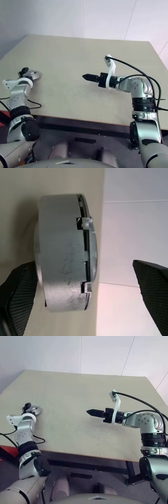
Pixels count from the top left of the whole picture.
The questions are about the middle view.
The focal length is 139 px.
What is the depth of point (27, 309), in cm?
7.4
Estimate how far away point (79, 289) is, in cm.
8.4
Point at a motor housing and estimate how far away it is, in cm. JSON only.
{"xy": [61, 255], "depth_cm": 7.8}
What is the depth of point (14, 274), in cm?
7.2
